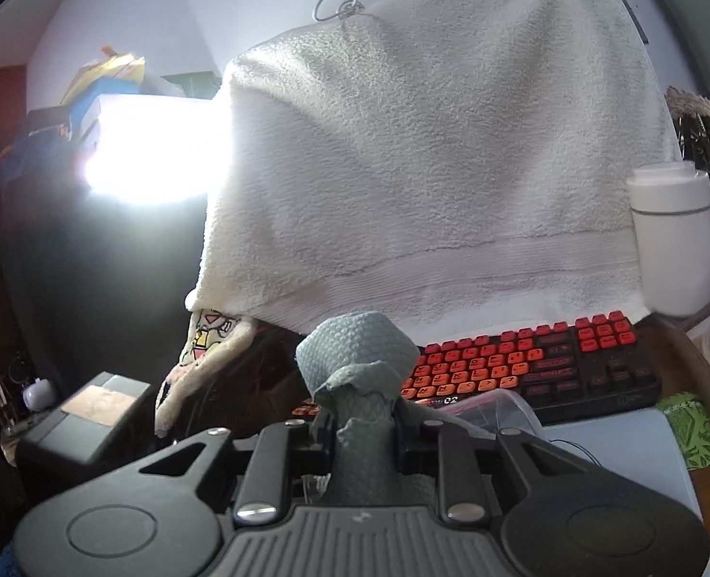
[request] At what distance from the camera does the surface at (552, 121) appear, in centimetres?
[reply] It's 29.1 cm away.
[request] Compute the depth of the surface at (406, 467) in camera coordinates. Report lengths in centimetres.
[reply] Roughly 9.0 cm from the viewpoint.
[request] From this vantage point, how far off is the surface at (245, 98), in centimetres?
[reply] Close to 37.0 cm.
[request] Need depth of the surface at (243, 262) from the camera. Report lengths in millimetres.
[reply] Depth: 363 mm.
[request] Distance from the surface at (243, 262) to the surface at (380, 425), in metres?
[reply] Close to 0.296 m.
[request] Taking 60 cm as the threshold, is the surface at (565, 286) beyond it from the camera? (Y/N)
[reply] N.
